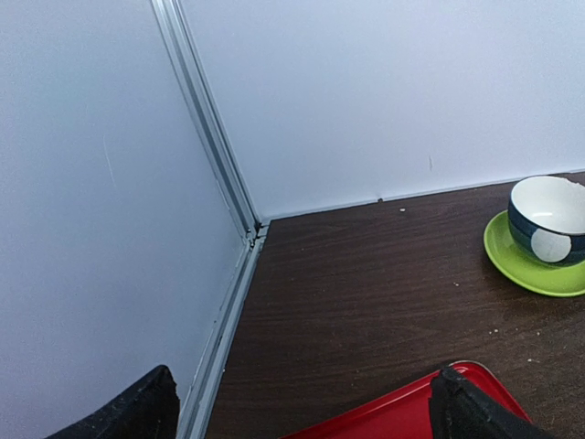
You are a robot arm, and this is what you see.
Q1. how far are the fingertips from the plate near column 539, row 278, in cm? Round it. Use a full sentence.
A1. The gap from the gripper tips to the plate near column 539, row 278 is around 28 centimeters.

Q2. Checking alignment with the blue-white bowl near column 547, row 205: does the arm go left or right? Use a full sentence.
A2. To grasp the blue-white bowl near column 547, row 205, the jaws have to slide right.

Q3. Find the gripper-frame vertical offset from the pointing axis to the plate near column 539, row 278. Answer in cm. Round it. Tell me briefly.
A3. It's 6 centimeters down in the gripper's frame.

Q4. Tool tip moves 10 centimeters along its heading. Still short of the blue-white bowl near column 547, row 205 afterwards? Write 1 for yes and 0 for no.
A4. 1

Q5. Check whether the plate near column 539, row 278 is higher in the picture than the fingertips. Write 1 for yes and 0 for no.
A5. 1.

